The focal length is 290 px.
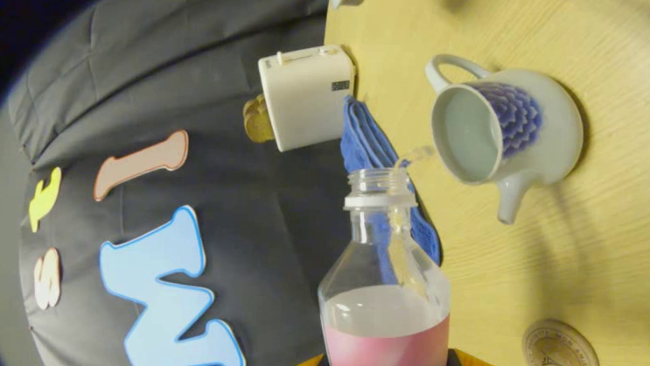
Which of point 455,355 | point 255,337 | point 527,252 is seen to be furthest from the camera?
point 255,337

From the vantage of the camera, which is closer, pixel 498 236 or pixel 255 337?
pixel 498 236

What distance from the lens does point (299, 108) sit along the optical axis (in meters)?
0.495

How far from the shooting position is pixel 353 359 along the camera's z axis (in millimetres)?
89

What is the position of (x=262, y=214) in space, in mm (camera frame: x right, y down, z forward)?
(-123, 66, 529)

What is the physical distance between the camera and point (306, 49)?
45.0cm

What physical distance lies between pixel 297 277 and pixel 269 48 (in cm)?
51.2

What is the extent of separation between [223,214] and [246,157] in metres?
0.146

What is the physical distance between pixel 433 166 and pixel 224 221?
15.79 inches

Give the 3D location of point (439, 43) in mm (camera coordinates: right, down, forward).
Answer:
(100, -164, 230)

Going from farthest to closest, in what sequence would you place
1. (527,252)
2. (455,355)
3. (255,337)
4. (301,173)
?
(301,173)
(255,337)
(527,252)
(455,355)

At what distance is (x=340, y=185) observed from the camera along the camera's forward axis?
561 mm

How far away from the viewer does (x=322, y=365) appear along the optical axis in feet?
0.365

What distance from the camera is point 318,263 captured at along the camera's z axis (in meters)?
0.496

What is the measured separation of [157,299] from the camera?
456mm

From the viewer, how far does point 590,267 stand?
120 millimetres

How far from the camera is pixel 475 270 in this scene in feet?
0.886

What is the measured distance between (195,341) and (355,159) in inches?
19.74

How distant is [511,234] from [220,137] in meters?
0.577

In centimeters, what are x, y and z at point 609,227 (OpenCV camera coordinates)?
(17.6, 2.0, 10.5)

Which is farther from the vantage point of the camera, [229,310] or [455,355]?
[229,310]

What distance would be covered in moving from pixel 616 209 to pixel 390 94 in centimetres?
32.2

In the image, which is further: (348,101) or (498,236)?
(348,101)
